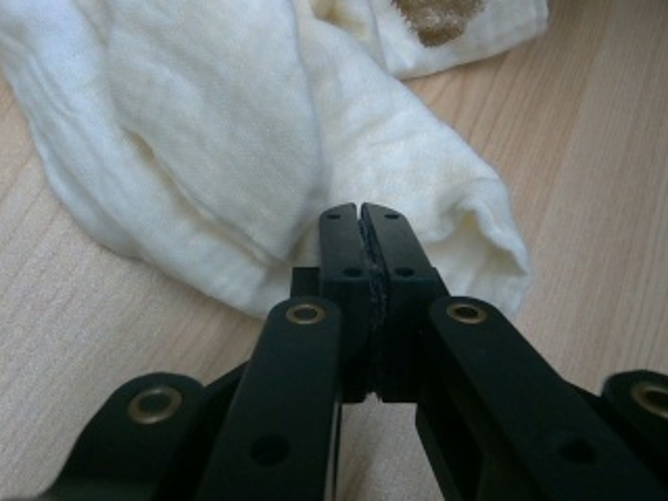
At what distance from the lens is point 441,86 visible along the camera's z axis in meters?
0.137

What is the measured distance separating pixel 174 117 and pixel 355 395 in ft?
0.191

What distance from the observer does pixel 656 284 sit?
0.129m

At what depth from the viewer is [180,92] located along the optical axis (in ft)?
0.257

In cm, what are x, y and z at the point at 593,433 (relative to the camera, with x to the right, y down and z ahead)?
(2.9, 2.0, 5.0)

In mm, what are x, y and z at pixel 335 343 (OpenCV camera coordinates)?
(0, 13, 64)

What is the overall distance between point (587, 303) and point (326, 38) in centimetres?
9.5

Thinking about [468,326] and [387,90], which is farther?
[387,90]

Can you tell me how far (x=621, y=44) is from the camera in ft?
0.516

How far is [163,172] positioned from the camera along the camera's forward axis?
0.293ft

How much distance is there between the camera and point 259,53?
7.4cm

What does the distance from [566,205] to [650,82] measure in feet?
0.208

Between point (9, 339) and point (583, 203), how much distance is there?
0.151 metres

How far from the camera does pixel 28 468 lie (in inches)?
3.46

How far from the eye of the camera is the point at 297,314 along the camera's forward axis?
71mm

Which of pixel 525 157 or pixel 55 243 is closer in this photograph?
pixel 55 243

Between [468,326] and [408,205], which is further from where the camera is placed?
[408,205]

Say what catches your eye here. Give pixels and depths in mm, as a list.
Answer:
- cream cloth (228, 136): 78 mm
